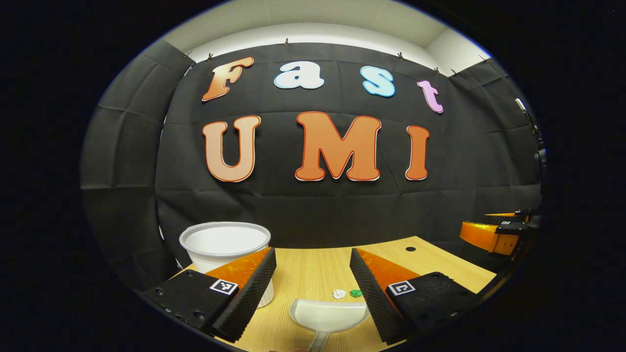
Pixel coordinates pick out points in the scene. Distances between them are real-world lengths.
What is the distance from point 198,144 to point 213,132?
9.0cm

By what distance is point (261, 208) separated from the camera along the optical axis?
0.541m

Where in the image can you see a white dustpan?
(328,315)

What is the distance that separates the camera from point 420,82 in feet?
1.649

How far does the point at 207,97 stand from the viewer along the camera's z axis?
0.482 meters

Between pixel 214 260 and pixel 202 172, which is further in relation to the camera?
pixel 202 172

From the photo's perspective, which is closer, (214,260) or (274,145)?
(214,260)

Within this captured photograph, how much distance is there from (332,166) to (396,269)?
45.5cm

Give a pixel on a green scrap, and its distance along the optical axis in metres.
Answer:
(355, 293), 0.297 metres

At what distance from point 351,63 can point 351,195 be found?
65.5cm

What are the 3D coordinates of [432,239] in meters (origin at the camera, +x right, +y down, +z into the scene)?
(0.610, 0.353, 0.563)

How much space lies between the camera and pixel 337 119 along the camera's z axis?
19.92 inches

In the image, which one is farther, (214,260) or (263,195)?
(263,195)

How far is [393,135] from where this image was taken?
0.521m

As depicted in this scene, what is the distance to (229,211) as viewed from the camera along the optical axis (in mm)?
530

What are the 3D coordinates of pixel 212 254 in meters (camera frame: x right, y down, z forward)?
(-0.162, 0.141, 0.190)

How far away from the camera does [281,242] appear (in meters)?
0.564

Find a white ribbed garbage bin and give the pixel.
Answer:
[225,242]

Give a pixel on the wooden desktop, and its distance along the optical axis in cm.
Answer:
(313, 269), 44.1 cm

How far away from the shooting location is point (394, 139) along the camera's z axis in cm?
52.2

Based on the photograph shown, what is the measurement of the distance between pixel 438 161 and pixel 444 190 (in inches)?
6.25
